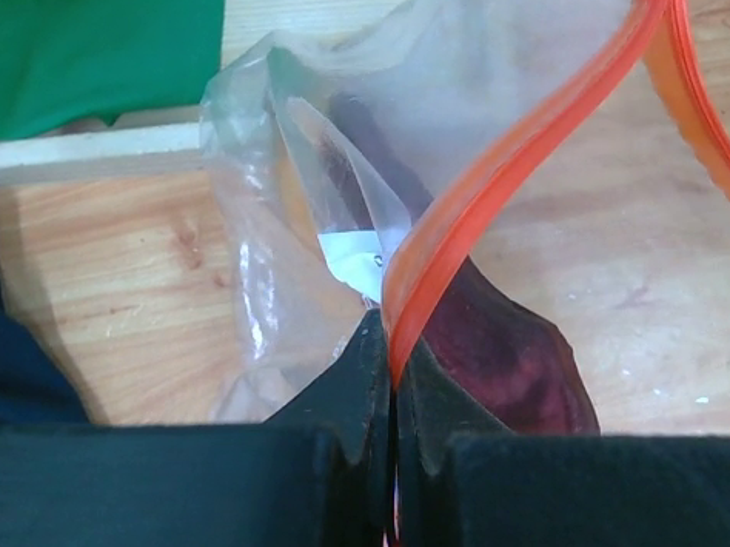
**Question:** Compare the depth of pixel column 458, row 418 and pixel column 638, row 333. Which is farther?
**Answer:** Pixel column 638, row 333.

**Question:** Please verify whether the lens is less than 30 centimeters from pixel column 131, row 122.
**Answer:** No.

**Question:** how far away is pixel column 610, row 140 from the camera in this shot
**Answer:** Approx. 35.8 centimeters.

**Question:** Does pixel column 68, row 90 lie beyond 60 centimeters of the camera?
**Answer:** No.

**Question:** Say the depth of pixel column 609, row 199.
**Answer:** Approx. 35.7 centimeters.

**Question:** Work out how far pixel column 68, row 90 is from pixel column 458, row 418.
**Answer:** Approx. 37.1 centimeters.

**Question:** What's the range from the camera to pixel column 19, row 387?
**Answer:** Approx. 38.5 centimeters.

